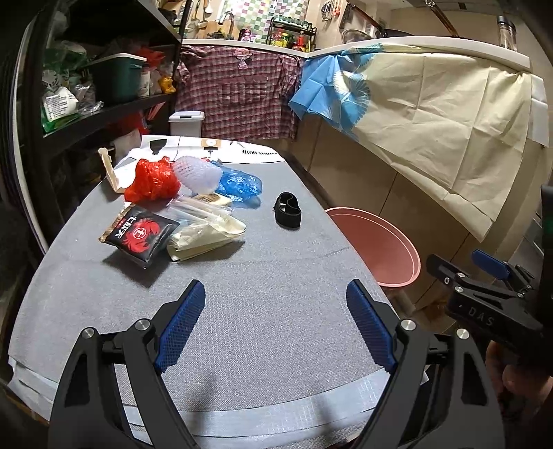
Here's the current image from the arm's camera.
If I drew a straight line from the grey table @ column 263, row 311 to the black snack packet @ column 140, row 237, how long would it be? Tell me briefly.
Answer:
Around 6.3 inches.
If I drew a straight line from the spot at pixel column 371, row 391 to the spot at pixel column 386, row 379, how long would it be? Tell me briefly.
Answer:
Around 0.9 inches.
If I drew a straight line from the red plastic bag @ column 152, row 181 to the small white lidded bin @ column 186, row 123, how long would it be? Tell me briefly.
Answer:
Around 34.4 inches.
If I drew a straight line from the spot at pixel column 129, row 97 to the cream wrapper @ column 204, row 237, how long would it be? Tell me briefly.
Answer:
Around 25.9 inches.
If I drew a straight line from the spot at pixel column 128, row 92 to the blue plastic bag @ column 240, row 185, how long would it be? Tell me briefly.
Answer:
Around 22.4 inches.
If I drew a straight line from the spot at pixel column 238, row 106 to the spot at pixel column 198, row 229, how long would it be? Tell me briefly.
Answer:
Around 48.0 inches.
Is the gap between the camera and the spot at pixel column 238, row 106 smaller than 30 inches? (yes/no)
Answer:
No
Is the grey table @ column 263, row 311 farther from the camera than the small white lidded bin @ column 186, row 123, or is it the other way around? Tell me briefly.
Answer:
The small white lidded bin, I'd say.
